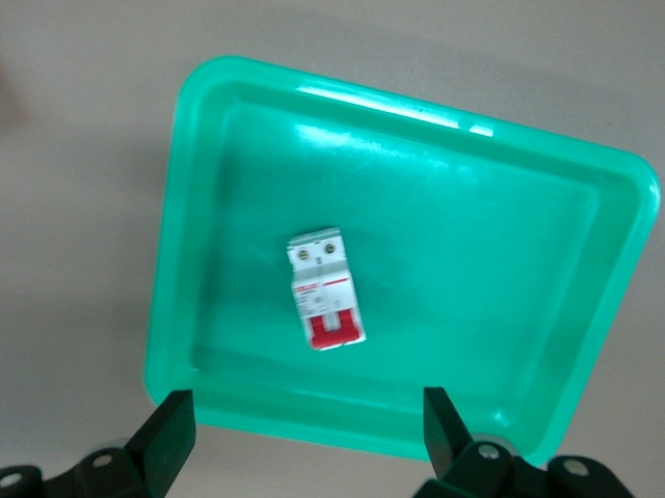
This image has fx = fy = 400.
(1) Is the gripper to the left or right of the green tray at (187, 342) in the image?
Solution: right
(2) Should the gripper move down or up in the image if it needs to close in on the breaker at (325, 289)?
Solution: up
(3) Locate the breaker at (325, 289) first; is the green tray at (187, 342) on its left or right side in the image?
Solution: left
